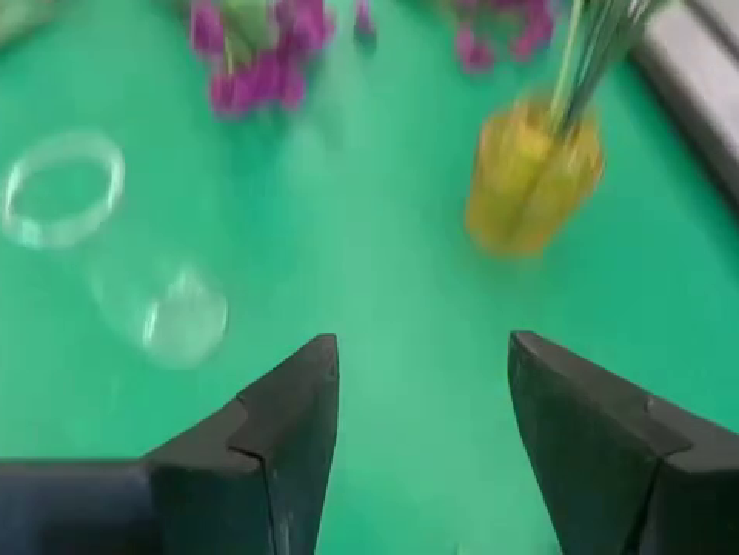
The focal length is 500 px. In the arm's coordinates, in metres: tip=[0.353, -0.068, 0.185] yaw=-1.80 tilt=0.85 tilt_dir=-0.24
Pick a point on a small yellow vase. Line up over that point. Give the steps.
Small yellow vase: pixel (536, 170)
Where the gripper would land: (382, 470)
Offset right in the image ≈ 0.082 m
Offset up in the image ≈ 0.144 m
Image right, in the arm's axes = (cos(yaw), sin(yaw)) = (cos(-1.80), sin(-1.80)) = (-0.227, -0.974)
Image up, in the arm's axes = (-sin(yaw), cos(yaw)) = (0.974, -0.227)
Move = offset right · image right + offset up · image up = 0.082 · (-0.227, -0.974) + 0.144 · (0.974, -0.227) = (0.122, -0.113) m
Goal = tip + move = (0.353, -0.068) + (0.122, -0.113) = (0.475, -0.181) m
Length of the move = √(0.122² + (-0.113)²) = 0.166 m
Lined up before the move (within 0.02 m)? 0.166 ≥ 0.02, so no
